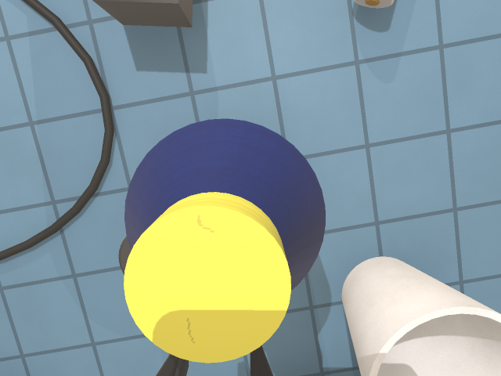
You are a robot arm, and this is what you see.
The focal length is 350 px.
| gripper-frame in-plane TCP move to the bottle @ (219, 241) (centimetres; use signs: + is left and down) | -0.6, -6.4 |
| L/R of the cup @ (409, 302) w.r.t. gripper | right |
| fingertip-to-spot at (291, 313) distance (centimetres) | 10.1 |
